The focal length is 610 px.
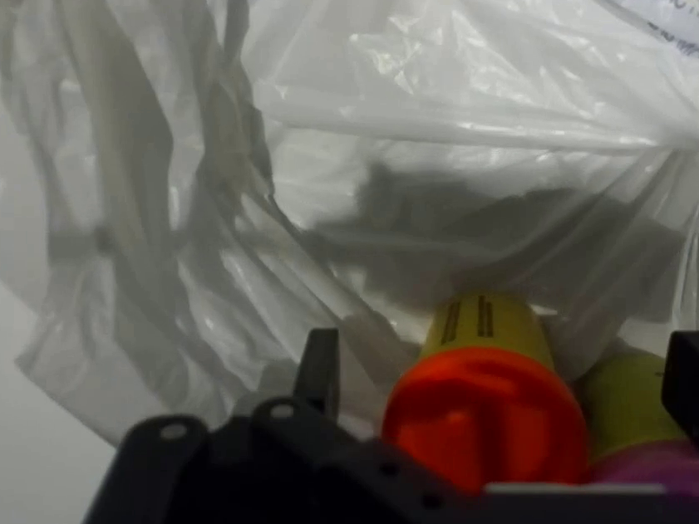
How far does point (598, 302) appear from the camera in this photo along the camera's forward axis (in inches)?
7.12

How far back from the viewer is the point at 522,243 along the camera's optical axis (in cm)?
17.8

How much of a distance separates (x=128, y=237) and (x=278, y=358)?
0.203ft

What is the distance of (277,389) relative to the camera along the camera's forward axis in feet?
0.692

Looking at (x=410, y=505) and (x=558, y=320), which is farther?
(x=558, y=320)

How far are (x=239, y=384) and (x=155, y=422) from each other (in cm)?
10.5

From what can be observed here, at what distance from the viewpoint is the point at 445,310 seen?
0.183 m

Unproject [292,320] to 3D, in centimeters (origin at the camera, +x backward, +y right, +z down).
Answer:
(-20.1, -1.8, 1.9)

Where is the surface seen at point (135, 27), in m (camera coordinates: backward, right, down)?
(-0.172, -0.058, -0.064)

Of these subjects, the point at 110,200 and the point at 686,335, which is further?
the point at 110,200

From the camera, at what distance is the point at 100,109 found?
0.185 m

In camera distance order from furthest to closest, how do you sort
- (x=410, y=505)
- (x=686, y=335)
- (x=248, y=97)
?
(x=248, y=97)
(x=686, y=335)
(x=410, y=505)

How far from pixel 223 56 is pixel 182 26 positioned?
0.013 metres

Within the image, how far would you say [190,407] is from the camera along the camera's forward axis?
0.731 feet

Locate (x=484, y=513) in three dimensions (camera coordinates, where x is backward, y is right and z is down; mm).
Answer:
(-80, 18, 34)

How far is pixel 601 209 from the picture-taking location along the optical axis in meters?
0.171

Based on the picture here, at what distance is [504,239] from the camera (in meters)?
0.179

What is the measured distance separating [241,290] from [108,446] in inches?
4.44

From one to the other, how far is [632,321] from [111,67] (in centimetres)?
17.1

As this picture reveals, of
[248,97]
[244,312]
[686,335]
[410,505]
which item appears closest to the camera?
[410,505]

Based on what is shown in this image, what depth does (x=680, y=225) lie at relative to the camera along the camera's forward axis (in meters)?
0.167

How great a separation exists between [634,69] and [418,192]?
65mm
